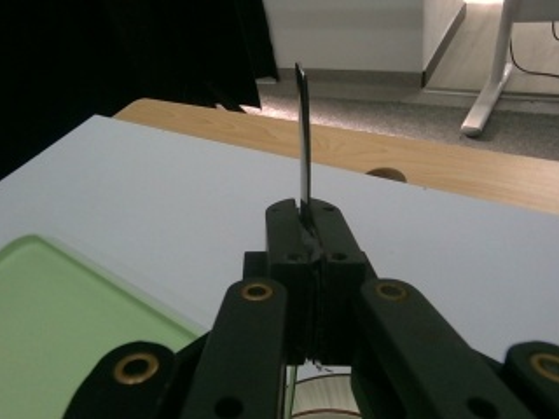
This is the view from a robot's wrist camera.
Question: Calculate the distance from the spot at 191,196 to the green tray located at 30,306.
Answer: 8.0 inches or so.

Question: The spot at 381,379 nearer to the lens than the green tray located at 30,306? Reply YES or NO.
Answer: YES

Question: Give the 3D distance separating the spot at 503,145 and the spot at 74,231.
Answer: 51.9 inches or so.

